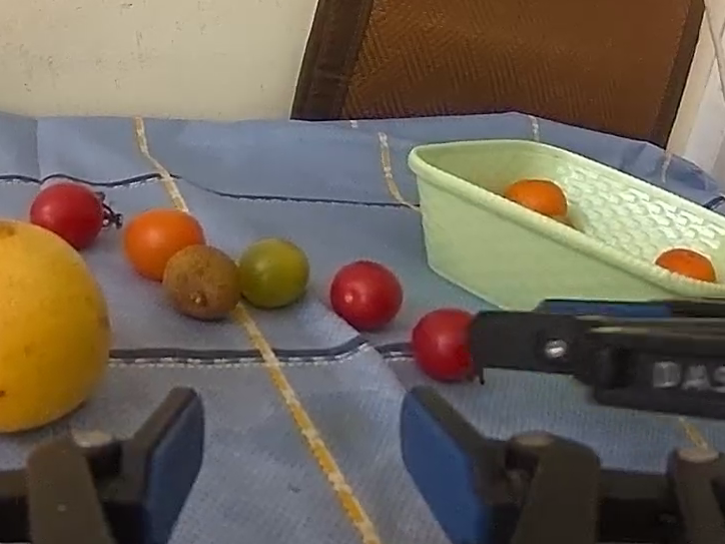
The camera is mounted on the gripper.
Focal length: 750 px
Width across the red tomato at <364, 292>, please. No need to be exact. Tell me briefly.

Maybe 3 centimetres.

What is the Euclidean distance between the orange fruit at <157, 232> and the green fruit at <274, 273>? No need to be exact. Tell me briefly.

Somewhere around 5 centimetres.

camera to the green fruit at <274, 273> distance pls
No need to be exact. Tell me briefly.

Depth: 29 centimetres.

